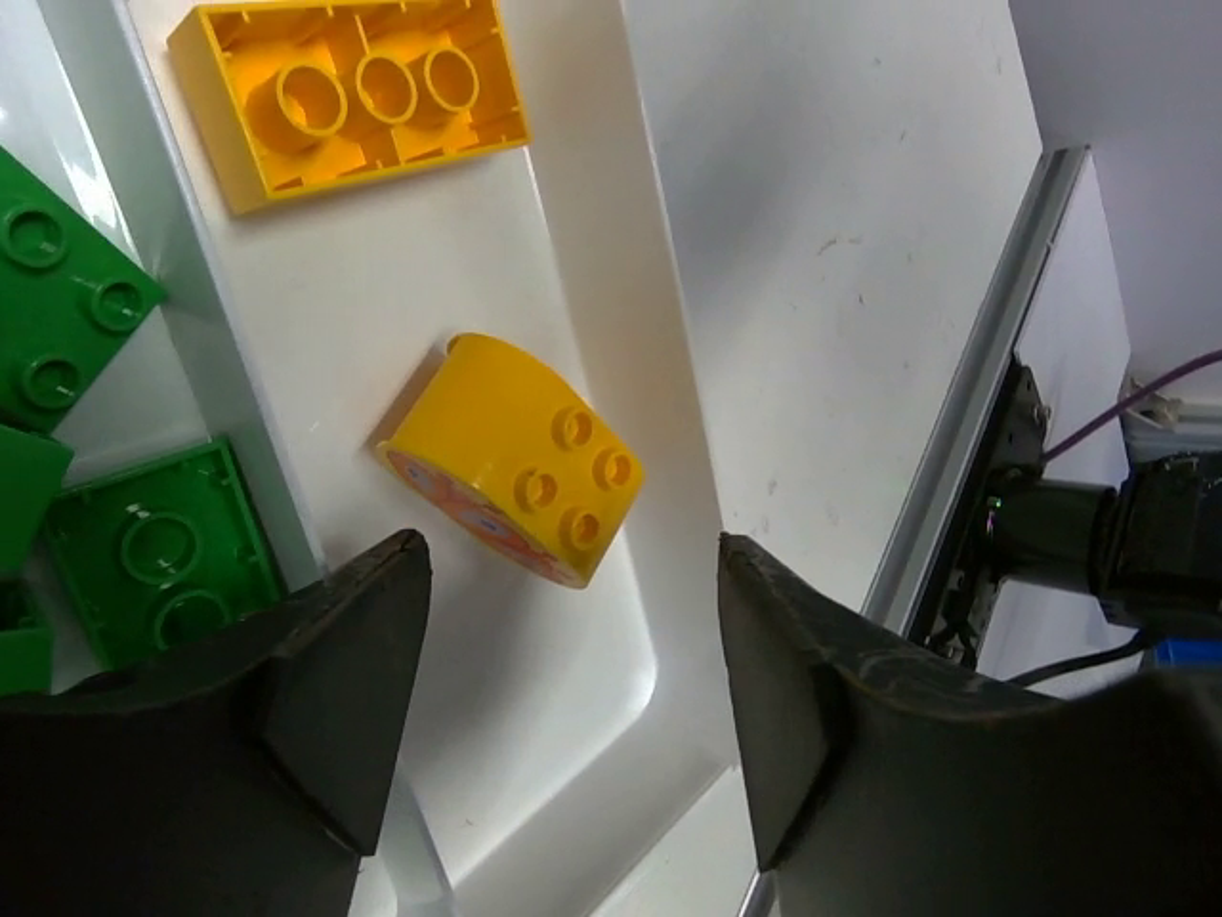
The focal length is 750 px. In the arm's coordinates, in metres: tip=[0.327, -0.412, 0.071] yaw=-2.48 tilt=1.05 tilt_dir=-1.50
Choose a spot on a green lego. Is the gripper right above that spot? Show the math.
Green lego: at (159, 549)
Where the gripper would land: (505, 536)
Error right in the picture ≈ -0.063 m
Error up in the picture ≈ 0.002 m
Picture right, in the arm's axes = (cos(yaw), sin(yaw)) = (cos(-2.48), sin(-2.48)) = (-0.789, -0.614)
Picture up, in the arm's axes = (-sin(yaw), cos(yaw)) = (0.614, -0.789)
Move = error right × picture right + error up × picture up = -0.063 × (-0.789, -0.614) + 0.002 × (0.614, -0.789) = (0.051, 0.037) m
New position = tip + move = (0.327, -0.412) + (0.051, 0.037) = (0.378, -0.375) m
Length of the move = √(0.051² + 0.037²) = 0.063 m
Lined up (within 0.02 m)? 0.063 ≥ 0.02, so no
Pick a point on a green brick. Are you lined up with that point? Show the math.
Green brick: at (35, 459)
Where the gripper would land: (505, 536)
Error right in the picture ≈ -0.083 m
Error up in the picture ≈ 0.020 m
Picture right, in the arm's axes = (cos(yaw), sin(yaw)) = (cos(-2.48), sin(-2.48)) = (-0.789, -0.614)
Picture up, in the arm's axes = (-sin(yaw), cos(yaw)) = (0.614, -0.789)
Move = error right × picture right + error up × picture up = -0.083 × (-0.789, -0.614) + 0.020 × (0.614, -0.789) = (0.078, 0.035) m
New position = tip + move = (0.327, -0.412) + (0.078, 0.035) = (0.405, -0.377) m
Length of the move = √(0.078² + 0.035²) = 0.085 m
Lined up (within 0.02 m)? 0.085 ≥ 0.02, so no
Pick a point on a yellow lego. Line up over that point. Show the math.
Yellow lego: at (312, 96)
Where the gripper would land: (505, 536)
Error right in the picture ≈ -0.037 m
Error up in the picture ≈ 0.086 m
Picture right, in the arm's axes = (cos(yaw), sin(yaw)) = (cos(-2.48), sin(-2.48)) = (-0.789, -0.614)
Picture up, in the arm's axes = (-sin(yaw), cos(yaw)) = (0.614, -0.789)
Move = error right × picture right + error up × picture up = -0.037 × (-0.789, -0.614) + 0.086 × (0.614, -0.789) = (0.082, -0.045) m
New position = tip + move = (0.327, -0.412) + (0.082, -0.045) = (0.409, -0.457) m
Length of the move = √(0.082² + (-0.045)²) = 0.094 m
Lined up already (within 0.02 m)? 0.094 ≥ 0.02, so no
